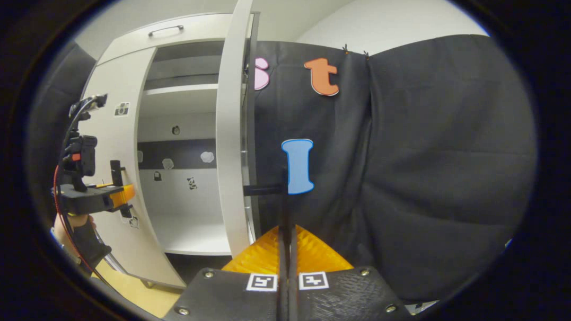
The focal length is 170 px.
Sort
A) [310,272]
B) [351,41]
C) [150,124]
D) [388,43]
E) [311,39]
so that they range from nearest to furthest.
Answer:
[310,272] → [150,124] → [388,43] → [351,41] → [311,39]

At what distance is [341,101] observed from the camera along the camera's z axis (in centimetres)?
78.4

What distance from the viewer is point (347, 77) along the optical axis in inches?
30.60

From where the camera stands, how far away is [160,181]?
21.44 inches

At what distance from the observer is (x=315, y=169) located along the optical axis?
0.802m

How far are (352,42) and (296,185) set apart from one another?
1.242 m

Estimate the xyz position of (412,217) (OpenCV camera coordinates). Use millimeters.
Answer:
(549, 285, 549)

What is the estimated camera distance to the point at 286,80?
75.5 centimetres

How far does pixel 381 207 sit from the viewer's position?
27.69 inches

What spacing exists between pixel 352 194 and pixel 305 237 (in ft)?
2.632

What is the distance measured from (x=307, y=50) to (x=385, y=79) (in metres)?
0.465

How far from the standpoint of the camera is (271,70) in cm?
74.0

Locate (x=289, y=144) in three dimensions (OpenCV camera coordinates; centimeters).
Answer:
(2.0, -8.4, 77.7)

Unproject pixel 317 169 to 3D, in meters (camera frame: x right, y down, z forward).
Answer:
(0.152, 0.048, 0.801)

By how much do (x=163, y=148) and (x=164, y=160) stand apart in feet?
0.171

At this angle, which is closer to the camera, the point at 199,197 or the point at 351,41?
the point at 199,197

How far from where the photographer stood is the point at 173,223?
543mm

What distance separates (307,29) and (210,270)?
2.344 metres

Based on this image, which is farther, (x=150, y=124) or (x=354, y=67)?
(x=354, y=67)

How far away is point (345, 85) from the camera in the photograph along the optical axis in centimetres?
77.8

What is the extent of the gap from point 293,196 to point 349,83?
72.9 cm

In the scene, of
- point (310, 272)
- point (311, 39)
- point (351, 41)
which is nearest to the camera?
point (310, 272)
